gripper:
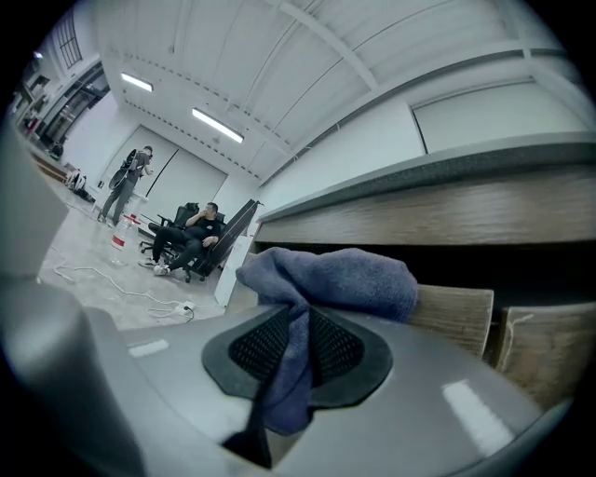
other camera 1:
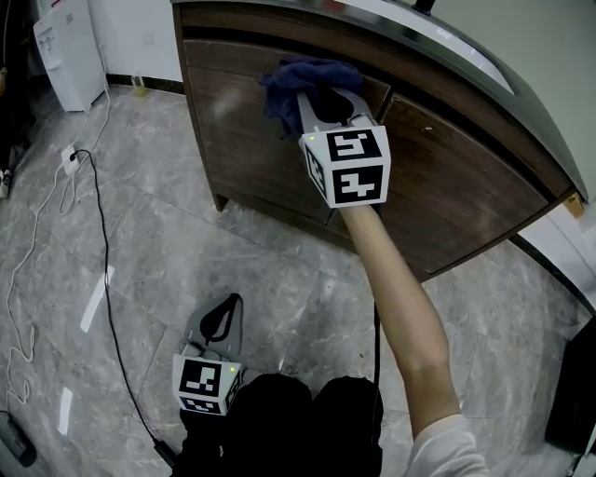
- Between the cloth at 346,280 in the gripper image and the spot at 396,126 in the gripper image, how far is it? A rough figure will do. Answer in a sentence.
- The distance separating the spot at 396,126 in the gripper image and the cloth at 346,280 in the gripper image is roughly 141 centimetres.
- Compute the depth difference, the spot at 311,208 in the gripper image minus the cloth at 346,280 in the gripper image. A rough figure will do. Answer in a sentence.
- The front-to-back separation from the cloth at 346,280 in the gripper image back to the spot at 311,208 in the gripper image is 10 centimetres.
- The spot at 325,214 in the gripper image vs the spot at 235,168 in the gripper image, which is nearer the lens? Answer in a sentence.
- Out of the spot at 325,214 in the gripper image and the spot at 235,168 in the gripper image, closest to the camera is the spot at 325,214 in the gripper image.
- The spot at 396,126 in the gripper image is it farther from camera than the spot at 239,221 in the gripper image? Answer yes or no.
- no
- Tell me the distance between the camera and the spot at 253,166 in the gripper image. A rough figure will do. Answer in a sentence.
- The camera sees the spot at 253,166 in the gripper image at a depth of 323 centimetres.
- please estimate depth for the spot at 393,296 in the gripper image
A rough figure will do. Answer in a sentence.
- The camera sees the spot at 393,296 in the gripper image at a depth of 7 centimetres.
